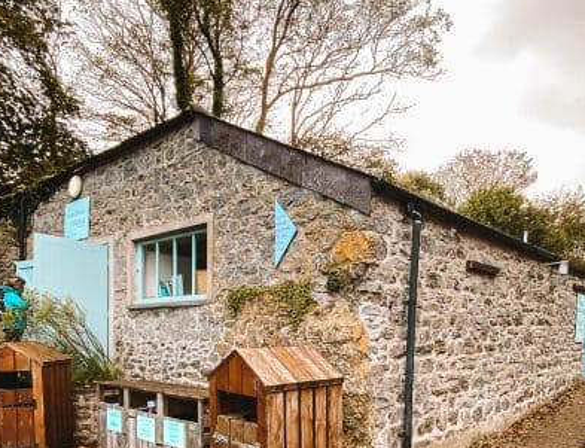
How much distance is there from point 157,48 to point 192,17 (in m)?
1.47

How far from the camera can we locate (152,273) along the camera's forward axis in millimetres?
6946

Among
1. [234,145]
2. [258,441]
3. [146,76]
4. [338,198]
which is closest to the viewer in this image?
[258,441]

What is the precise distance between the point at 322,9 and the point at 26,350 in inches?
519

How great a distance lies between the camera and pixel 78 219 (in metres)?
7.84

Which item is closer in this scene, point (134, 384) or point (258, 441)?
point (258, 441)

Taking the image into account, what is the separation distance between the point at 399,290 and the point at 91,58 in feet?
41.6

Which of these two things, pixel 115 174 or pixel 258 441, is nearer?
pixel 258 441

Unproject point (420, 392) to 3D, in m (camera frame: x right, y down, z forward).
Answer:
(1.44, 1.95, 5.36)

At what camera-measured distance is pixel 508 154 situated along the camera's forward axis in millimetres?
27236

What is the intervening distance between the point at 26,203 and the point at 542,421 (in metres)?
10.4

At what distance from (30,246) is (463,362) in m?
7.97

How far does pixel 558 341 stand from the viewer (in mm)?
9979

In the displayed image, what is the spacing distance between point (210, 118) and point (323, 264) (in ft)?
8.58

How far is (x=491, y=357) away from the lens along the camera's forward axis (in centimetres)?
705

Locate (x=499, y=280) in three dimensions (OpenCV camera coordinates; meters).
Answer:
(3.06, 0.90, 7.40)

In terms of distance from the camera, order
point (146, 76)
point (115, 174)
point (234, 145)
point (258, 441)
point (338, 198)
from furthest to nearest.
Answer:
point (146, 76) → point (115, 174) → point (234, 145) → point (338, 198) → point (258, 441)

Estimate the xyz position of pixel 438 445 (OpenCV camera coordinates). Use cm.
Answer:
(175, 272, 564)

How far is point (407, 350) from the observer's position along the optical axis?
201 inches

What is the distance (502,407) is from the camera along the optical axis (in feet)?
24.1

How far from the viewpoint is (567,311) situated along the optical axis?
10567 millimetres

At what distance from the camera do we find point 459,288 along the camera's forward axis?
626 centimetres

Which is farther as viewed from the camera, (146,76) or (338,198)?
(146,76)
